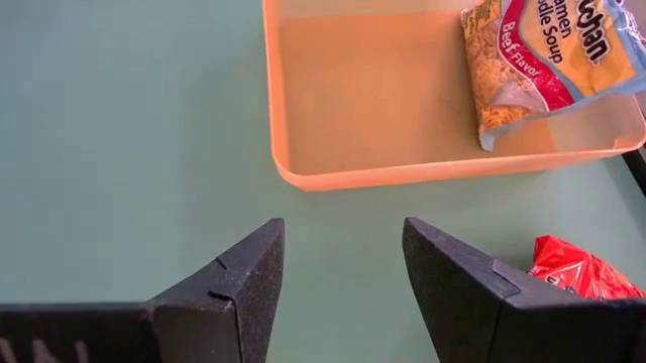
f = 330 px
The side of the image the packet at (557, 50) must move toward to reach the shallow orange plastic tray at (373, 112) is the left.
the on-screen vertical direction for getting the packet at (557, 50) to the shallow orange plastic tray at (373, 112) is down
